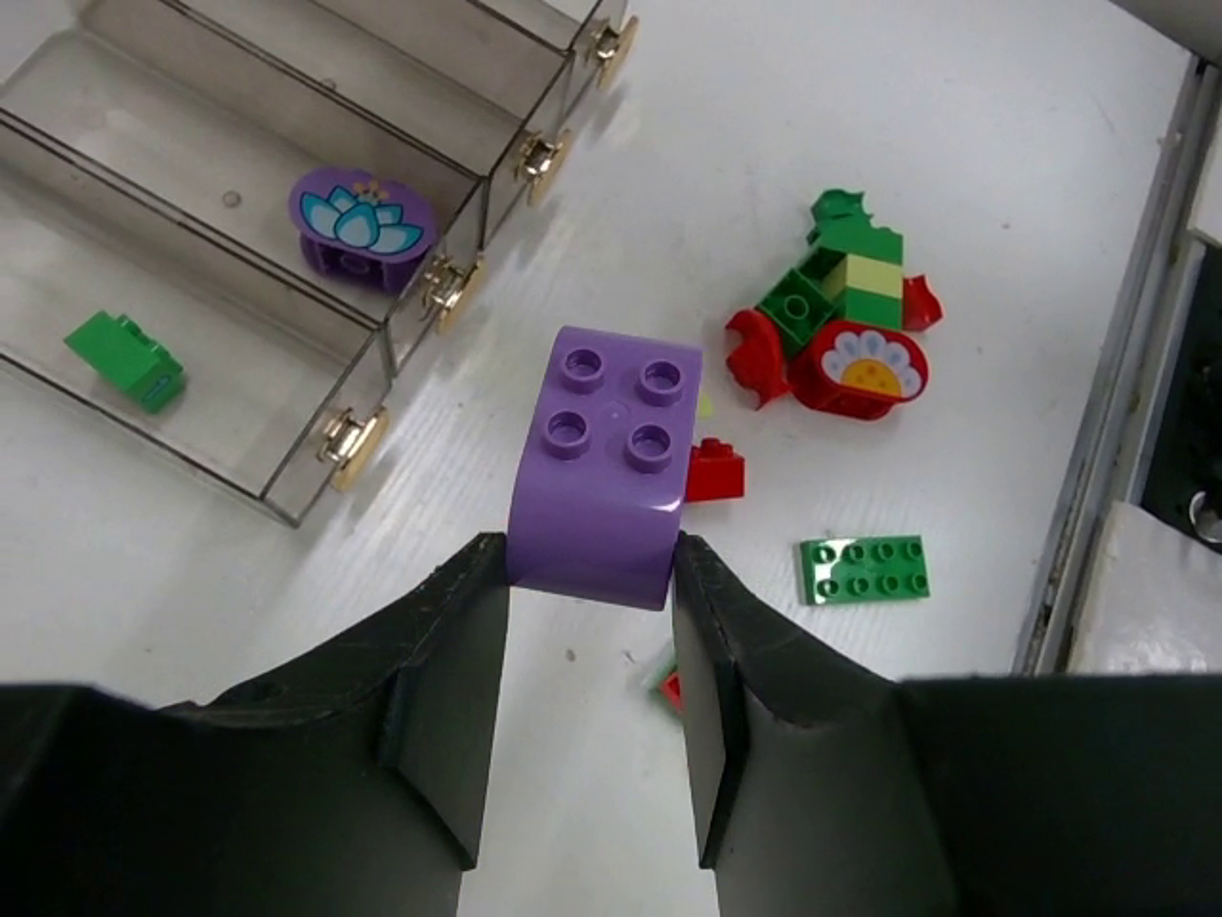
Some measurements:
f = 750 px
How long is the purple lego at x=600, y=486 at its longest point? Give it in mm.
57 mm

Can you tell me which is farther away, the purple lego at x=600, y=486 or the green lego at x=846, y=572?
The green lego

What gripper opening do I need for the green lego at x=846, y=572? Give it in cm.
3.0 cm

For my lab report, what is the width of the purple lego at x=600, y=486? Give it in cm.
3.3 cm

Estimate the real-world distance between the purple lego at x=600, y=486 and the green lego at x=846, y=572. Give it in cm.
25.7 cm

